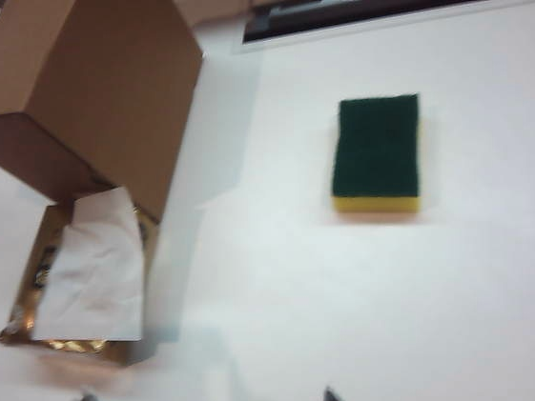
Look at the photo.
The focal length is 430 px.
What would you say the width of the sponge is? I need it in cm.
=> 6.6
